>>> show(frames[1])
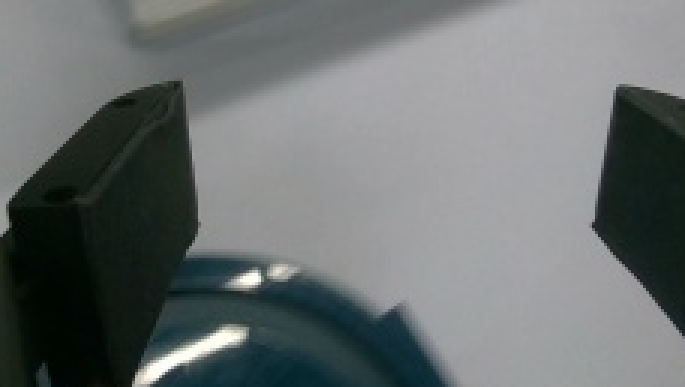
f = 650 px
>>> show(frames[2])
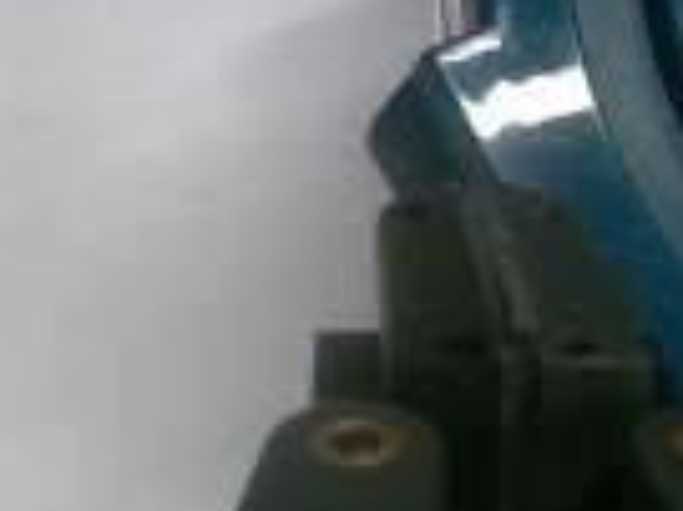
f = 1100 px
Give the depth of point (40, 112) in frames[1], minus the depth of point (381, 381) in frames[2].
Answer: 191 millimeters.
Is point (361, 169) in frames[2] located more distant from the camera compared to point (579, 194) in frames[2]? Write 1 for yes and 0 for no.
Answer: 1
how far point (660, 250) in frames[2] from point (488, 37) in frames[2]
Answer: 24 millimeters.
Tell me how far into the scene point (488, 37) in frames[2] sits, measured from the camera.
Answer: 97 millimeters.
